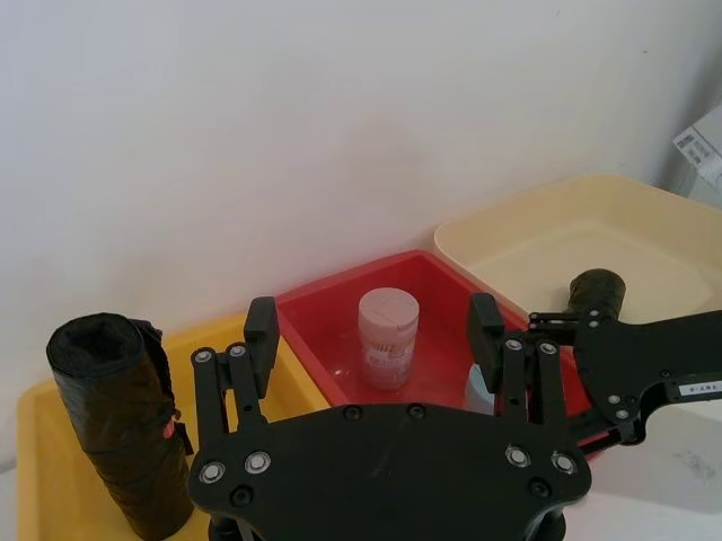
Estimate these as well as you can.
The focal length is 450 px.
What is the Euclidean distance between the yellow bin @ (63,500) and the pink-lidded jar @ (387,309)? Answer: Around 25.1 cm.
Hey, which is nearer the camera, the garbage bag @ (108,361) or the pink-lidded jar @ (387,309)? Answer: Closer: the garbage bag
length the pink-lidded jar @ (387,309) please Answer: close to 8.9 cm
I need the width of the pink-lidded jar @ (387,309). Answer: Probably around 4.3 cm.
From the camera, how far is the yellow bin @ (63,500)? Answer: Close to 27.4 cm.
